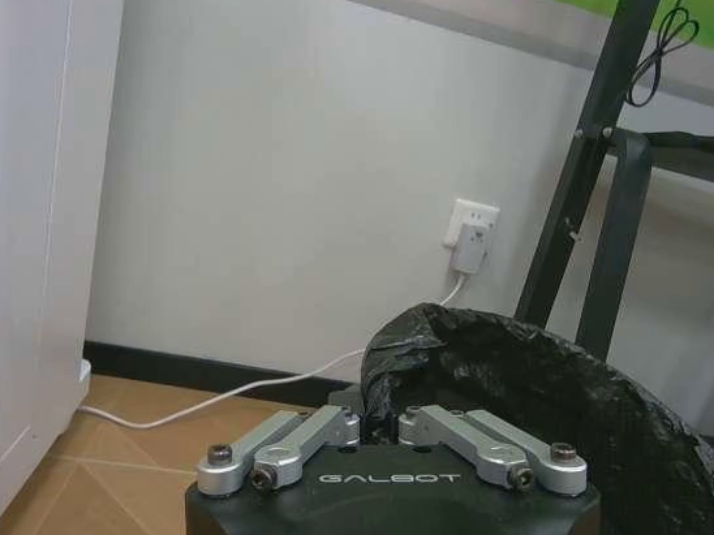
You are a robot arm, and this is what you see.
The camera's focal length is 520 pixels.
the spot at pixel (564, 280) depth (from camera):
96.5cm
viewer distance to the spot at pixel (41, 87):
40.4cm
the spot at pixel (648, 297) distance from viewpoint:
99.8cm
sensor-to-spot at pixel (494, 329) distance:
30.3cm
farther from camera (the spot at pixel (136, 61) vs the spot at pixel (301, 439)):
the spot at pixel (136, 61)
